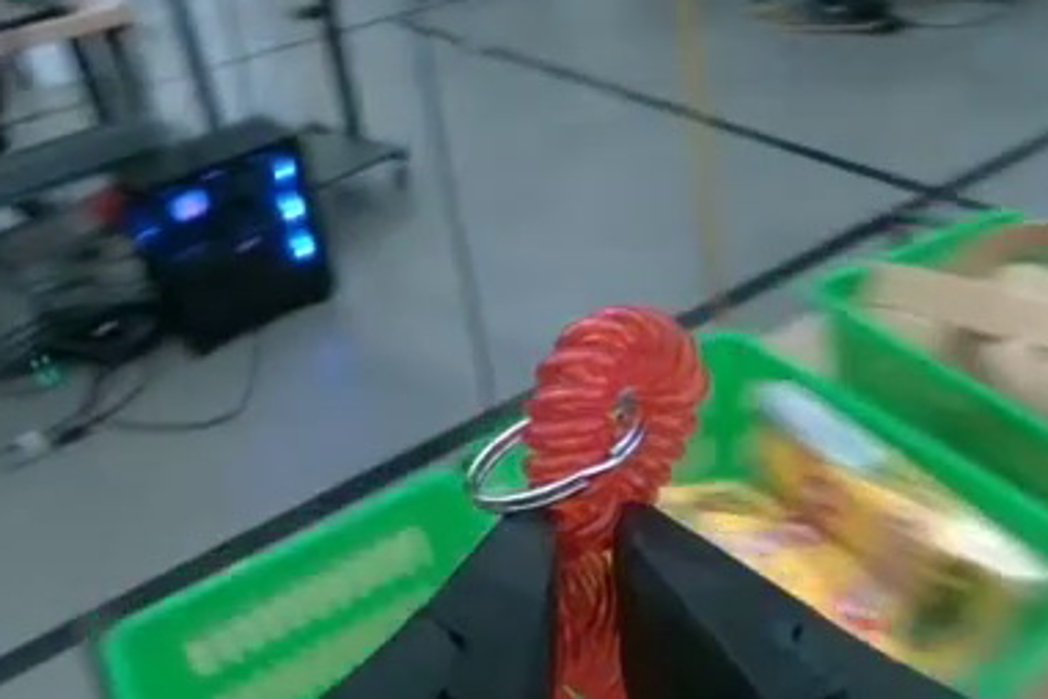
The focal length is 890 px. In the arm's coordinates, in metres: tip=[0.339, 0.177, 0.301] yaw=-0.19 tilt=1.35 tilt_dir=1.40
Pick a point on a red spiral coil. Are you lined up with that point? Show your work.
Red spiral coil: at (606, 422)
Spot straight below the gripper: (584, 529)
Offset right in the image: about 0.003 m
Offset up in the image: about 0.005 m
Image right, in the arm's axes = (cos(yaw), sin(yaw)) = (cos(-0.19), sin(-0.19)) = (0.982, -0.189)
Image up, in the arm's axes = (-sin(yaw), cos(yaw)) = (0.189, 0.982)
Move = offset right * image right + offset up * image up = 0.003 * (0.982, -0.189) + 0.005 * (0.189, 0.982) = (0.004, 0.004) m
Target = tip + move = (0.339, 0.177) + (0.004, 0.004) = (0.343, 0.181) m
Distance to move = sqrt(0.004^2 + 0.004^2) = 0.006 m
Lined up (within 0.02 m)? 0.006 < 0.02, so yes
